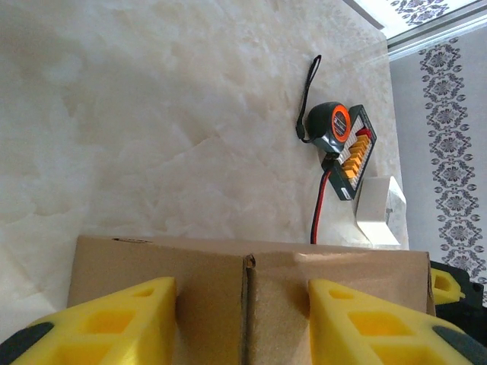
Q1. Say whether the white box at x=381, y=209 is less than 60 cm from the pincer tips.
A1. Yes.

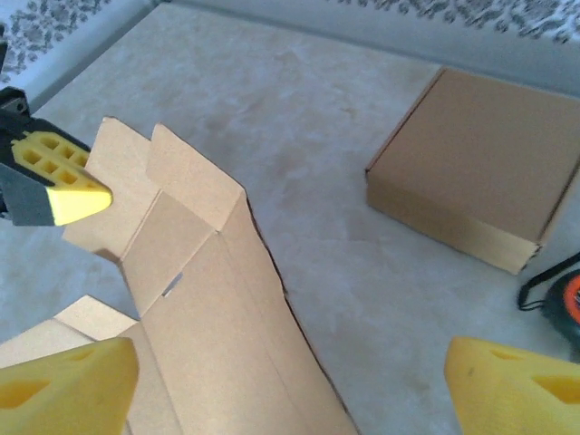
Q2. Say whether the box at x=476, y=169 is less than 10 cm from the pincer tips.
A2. No.

